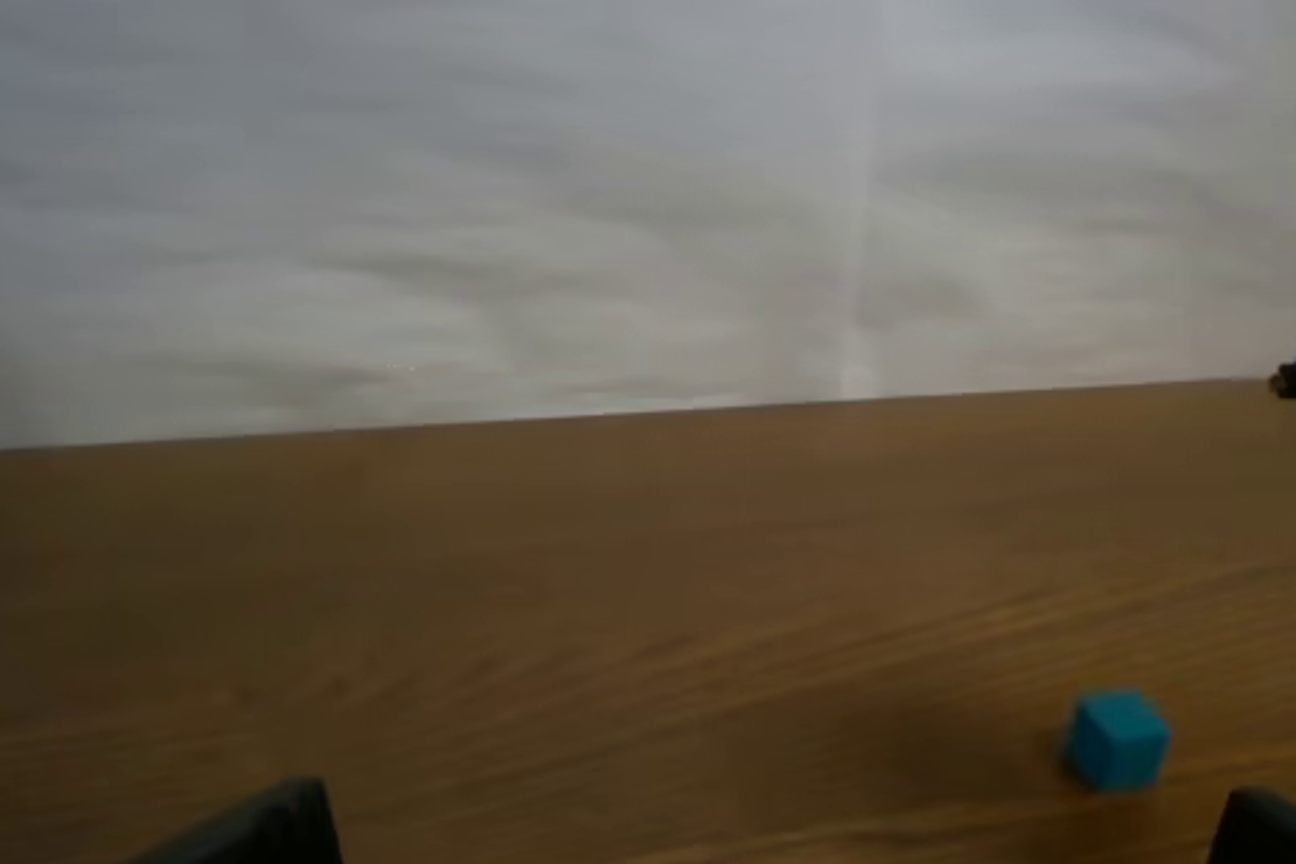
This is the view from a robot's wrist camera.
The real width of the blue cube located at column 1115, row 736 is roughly 0.038 m.
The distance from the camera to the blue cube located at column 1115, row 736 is 0.344 m.
